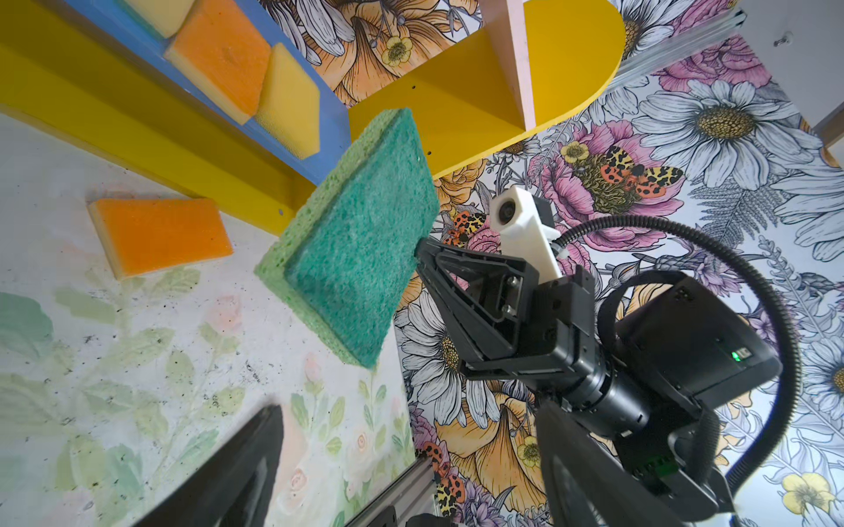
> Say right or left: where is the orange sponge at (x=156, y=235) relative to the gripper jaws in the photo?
left
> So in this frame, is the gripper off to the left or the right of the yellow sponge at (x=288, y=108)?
right
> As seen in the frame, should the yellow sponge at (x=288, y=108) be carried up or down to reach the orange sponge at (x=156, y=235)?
down
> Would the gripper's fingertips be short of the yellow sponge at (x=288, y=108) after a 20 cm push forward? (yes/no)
yes
